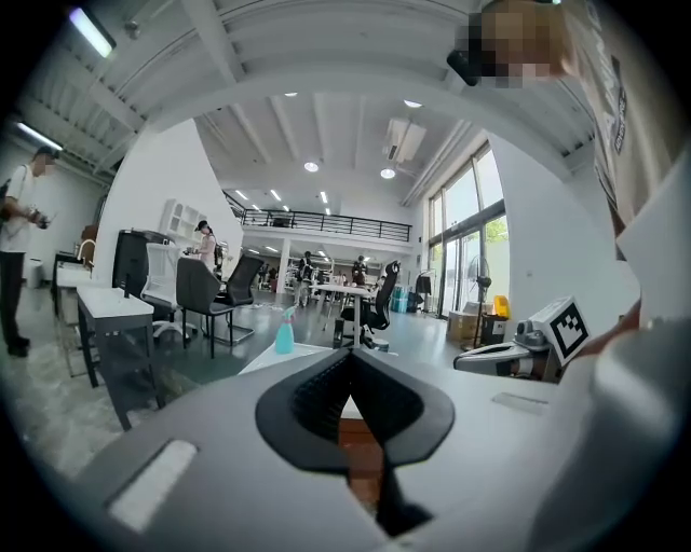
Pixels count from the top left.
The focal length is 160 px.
Find the distance between the surface at 396,145 and the camera. Give it in cm. Answer in JSON. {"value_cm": 363}
Would you say the surface at 333,185 lies more than 340 centimeters from where the camera is? Answer in JSON. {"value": true}
Need depth of the surface at 417,132 from the camera. Give it in cm. Answer in JSON. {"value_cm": 336}
